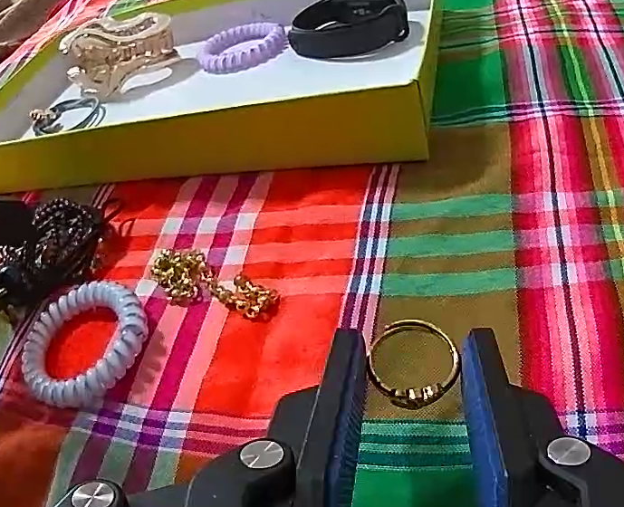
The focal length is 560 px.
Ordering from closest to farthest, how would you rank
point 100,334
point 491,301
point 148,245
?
point 491,301 → point 100,334 → point 148,245

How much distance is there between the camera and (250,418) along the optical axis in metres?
0.154

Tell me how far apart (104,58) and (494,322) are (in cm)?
27.1

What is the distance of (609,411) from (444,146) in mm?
121

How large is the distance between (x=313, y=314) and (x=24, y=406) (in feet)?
0.362

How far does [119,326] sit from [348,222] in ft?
0.286

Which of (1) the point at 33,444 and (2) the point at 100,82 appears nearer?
(1) the point at 33,444

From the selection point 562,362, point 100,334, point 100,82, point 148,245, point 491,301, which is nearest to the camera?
point 562,362

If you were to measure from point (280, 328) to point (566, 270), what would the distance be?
0.090 meters

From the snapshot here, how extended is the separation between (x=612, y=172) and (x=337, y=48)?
0.501 ft

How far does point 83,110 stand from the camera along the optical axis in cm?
31.8

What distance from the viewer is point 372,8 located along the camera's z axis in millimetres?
286

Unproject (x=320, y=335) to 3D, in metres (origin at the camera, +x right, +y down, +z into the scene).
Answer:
(0.002, 0.025, 0.167)

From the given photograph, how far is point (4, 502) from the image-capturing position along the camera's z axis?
0.150 metres

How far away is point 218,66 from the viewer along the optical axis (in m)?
0.294

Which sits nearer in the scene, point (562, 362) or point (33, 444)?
point (562, 362)

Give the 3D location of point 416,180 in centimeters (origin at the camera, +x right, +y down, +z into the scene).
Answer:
(3.8, -2.7, 20.0)

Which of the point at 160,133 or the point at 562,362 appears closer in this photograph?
the point at 562,362

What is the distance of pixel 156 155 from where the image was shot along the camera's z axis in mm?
231

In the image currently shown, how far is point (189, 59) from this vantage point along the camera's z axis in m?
0.323

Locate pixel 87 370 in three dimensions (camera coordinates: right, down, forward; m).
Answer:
(-0.077, 0.040, 0.177)

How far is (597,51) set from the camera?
0.225m

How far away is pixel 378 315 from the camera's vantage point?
165 millimetres
